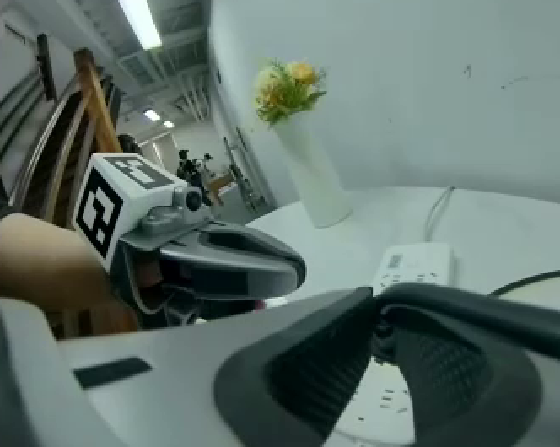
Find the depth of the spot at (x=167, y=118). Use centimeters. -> 401.5 centimeters
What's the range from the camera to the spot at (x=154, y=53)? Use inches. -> 107.4 inches
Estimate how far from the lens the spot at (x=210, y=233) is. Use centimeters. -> 24.6 centimeters
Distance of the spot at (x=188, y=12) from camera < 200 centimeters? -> no
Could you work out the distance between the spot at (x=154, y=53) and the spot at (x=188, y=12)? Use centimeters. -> 64.8 centimeters
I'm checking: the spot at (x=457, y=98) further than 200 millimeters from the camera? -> yes
